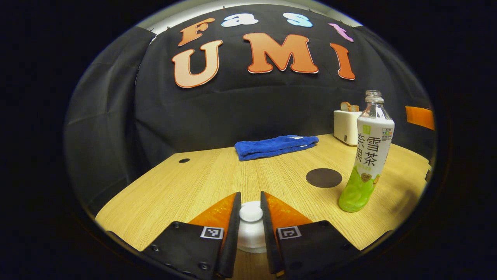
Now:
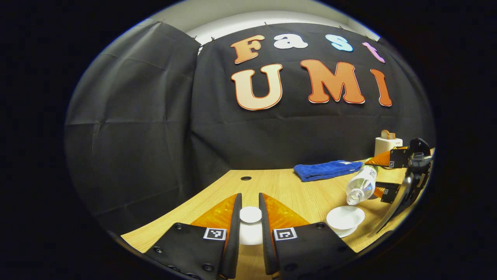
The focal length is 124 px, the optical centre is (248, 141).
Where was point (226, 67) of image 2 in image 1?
[171, 51]
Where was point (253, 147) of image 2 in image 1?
[191, 127]
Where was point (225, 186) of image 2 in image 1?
[161, 170]
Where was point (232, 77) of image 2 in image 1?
[172, 59]
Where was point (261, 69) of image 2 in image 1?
[201, 47]
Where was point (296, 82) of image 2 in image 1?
[235, 55]
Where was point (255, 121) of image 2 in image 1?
[192, 99]
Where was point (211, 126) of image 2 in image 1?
[152, 110]
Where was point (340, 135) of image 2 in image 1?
[287, 108]
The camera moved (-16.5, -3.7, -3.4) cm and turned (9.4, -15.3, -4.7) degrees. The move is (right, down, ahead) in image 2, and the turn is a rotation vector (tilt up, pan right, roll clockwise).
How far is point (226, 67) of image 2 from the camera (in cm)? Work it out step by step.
In image 1: (171, 51)
Lens distortion: too large to triangulate
Estimated depth: about 76.5 cm
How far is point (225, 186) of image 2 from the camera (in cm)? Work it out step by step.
In image 1: (161, 170)
Lens distortion: too large to triangulate
Estimated depth: about 54.2 cm
